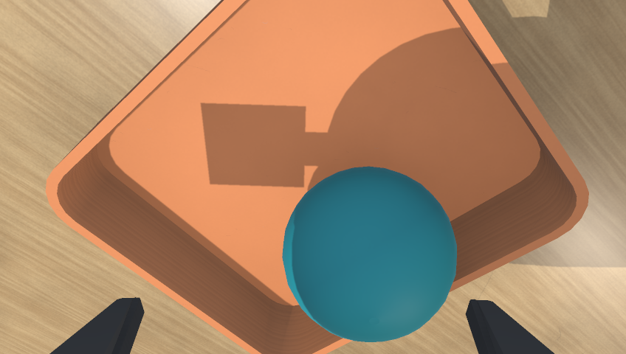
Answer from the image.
### hey which is further back, the point at <269, 103> or the ball seen at <370, 254>
the point at <269, 103>

### Could you check which is nearer to the camera, the point at <258, 312> or the tray seen at <298, 125>?
the tray seen at <298, 125>

### What's the z-distance of the point at <74, 208> from the camera?
6.0 in

### which one closer to camera, the point at <97, 264> or the point at <115, 227>?
the point at <115, 227>

